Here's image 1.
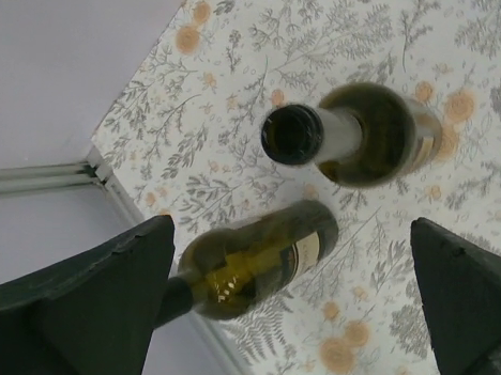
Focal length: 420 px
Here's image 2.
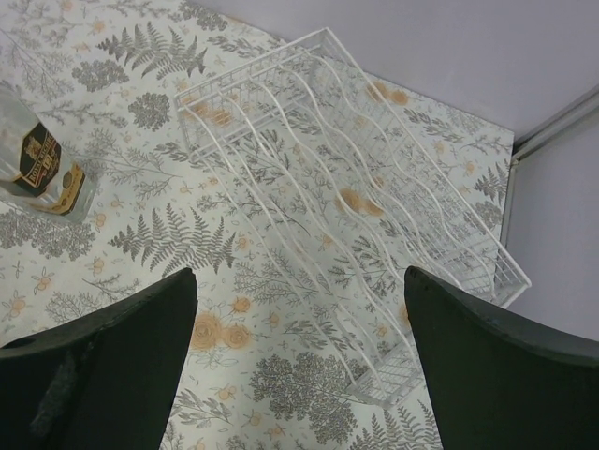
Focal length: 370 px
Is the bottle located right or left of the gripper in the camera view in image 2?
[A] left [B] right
[A]
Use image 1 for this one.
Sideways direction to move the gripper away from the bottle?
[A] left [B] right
[A]
